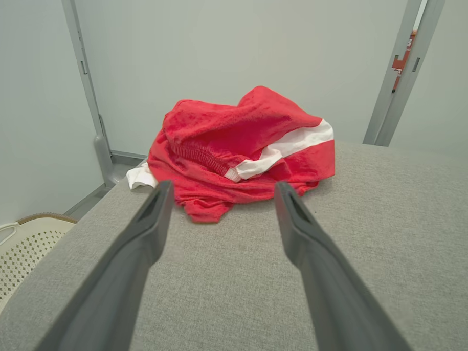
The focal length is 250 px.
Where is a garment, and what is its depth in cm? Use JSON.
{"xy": [242, 148], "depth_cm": 30.3}
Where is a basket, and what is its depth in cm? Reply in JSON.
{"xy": [7, 261], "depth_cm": 56.7}
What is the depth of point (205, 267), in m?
0.25
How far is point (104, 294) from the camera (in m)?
0.06
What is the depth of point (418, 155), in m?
0.43
